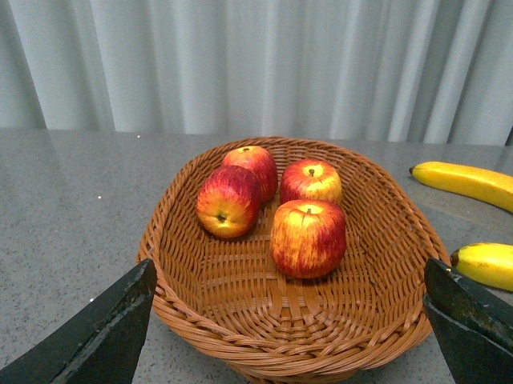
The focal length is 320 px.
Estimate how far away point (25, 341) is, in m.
0.244
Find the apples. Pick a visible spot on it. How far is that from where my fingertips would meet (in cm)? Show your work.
Where the fingertips would meet: at (284, 264), depth ≈ 10.2 cm
Apples: at (309, 238), depth ≈ 25.6 cm
Forward = object depth - fingertip depth = 25.6 - 10.2 = 15.4 cm
Right of the fingertips ≈ 3.3 cm
Down from the fingertips ≈ 1.2 cm
Distance = √(forward² + right² + down²) = √(15.4² + 3.3² + 1.2²) = 15.8 cm
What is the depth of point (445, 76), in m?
0.593
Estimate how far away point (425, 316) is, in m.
0.185
